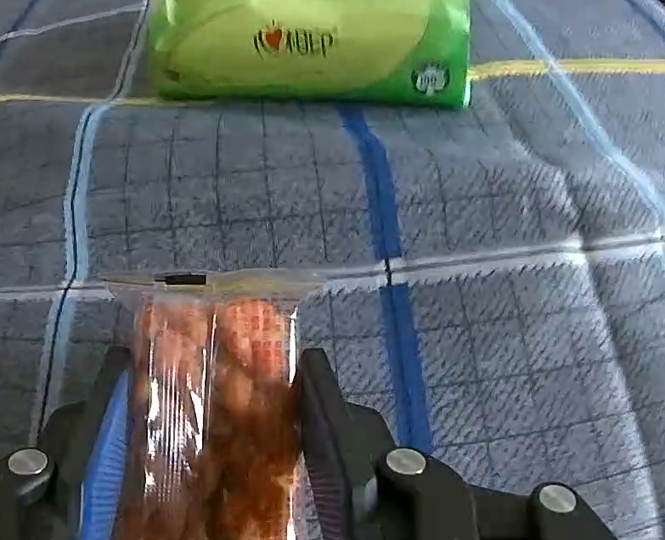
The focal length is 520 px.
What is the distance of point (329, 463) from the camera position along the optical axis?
87mm

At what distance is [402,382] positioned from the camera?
0.161m

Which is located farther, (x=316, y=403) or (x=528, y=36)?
(x=528, y=36)

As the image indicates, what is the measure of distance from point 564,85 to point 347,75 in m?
0.123

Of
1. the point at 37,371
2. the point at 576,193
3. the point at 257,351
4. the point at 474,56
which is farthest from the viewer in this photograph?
the point at 474,56

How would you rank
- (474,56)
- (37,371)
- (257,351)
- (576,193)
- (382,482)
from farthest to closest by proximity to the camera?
(474,56) → (576,193) → (37,371) → (257,351) → (382,482)

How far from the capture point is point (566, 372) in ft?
0.532

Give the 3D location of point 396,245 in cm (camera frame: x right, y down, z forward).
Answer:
(2.2, -0.8, 18.6)

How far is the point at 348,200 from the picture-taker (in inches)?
7.62

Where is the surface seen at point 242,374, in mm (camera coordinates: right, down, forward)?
(-18, 22, 109)

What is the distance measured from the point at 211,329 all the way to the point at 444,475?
0.059 meters

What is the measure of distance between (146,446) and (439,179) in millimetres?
145

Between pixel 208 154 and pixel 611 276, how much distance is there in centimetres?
16.3

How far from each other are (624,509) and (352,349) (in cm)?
10.4

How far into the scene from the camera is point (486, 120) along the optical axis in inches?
9.17

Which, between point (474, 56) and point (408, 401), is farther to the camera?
point (474, 56)

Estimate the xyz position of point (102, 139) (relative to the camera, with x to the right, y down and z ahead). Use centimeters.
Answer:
(-9.6, -5.5, 20.4)

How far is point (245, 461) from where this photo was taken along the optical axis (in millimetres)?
103

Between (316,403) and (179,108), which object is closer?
(316,403)

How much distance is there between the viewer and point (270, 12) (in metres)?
0.208

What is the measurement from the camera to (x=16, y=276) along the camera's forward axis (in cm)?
17.0

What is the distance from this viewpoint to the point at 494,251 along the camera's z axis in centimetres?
18.6

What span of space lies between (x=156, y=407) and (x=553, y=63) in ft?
0.884
